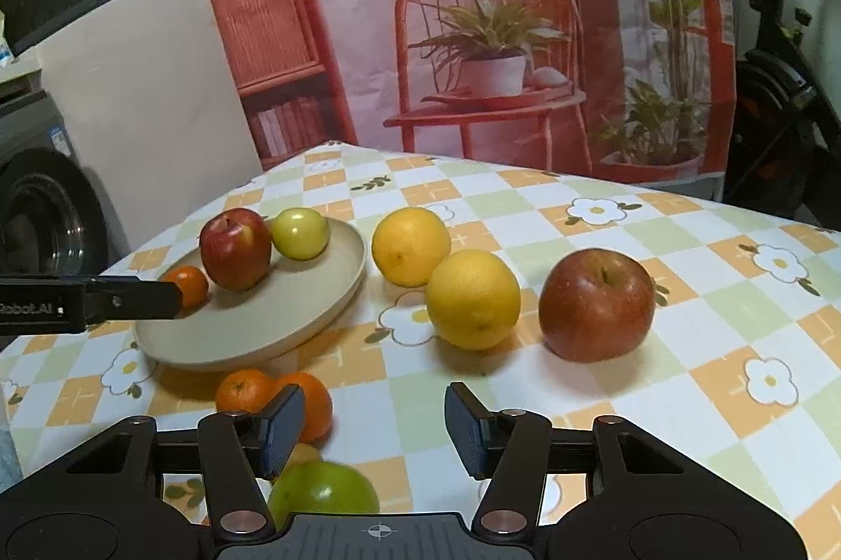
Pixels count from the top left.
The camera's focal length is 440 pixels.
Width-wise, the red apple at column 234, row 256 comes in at 5.9 centimetres.
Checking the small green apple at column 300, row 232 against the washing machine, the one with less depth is the small green apple.
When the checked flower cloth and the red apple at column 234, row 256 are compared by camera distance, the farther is the red apple.
